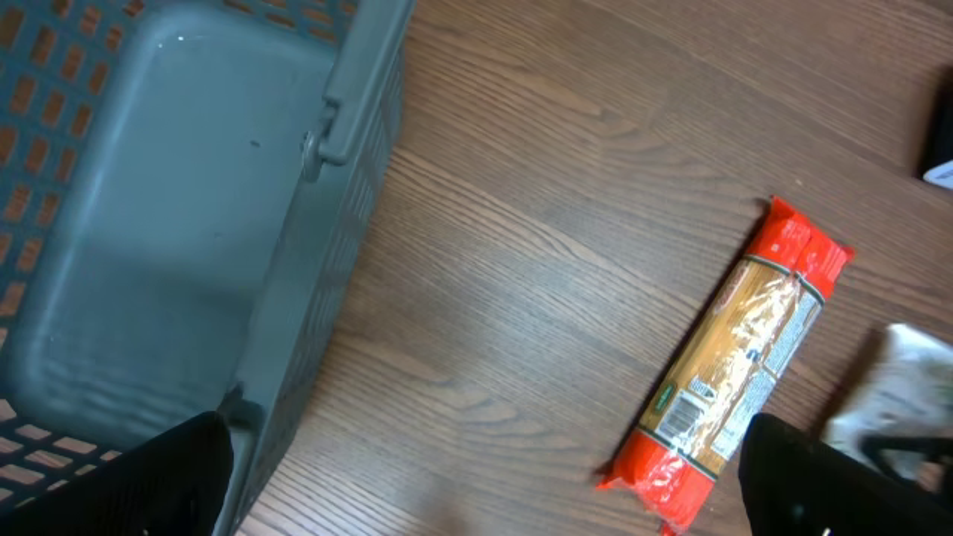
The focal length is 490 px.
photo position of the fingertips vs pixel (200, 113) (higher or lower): lower
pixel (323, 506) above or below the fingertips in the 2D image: below
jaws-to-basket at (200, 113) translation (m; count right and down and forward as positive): [-0.240, -0.011, 0.359]
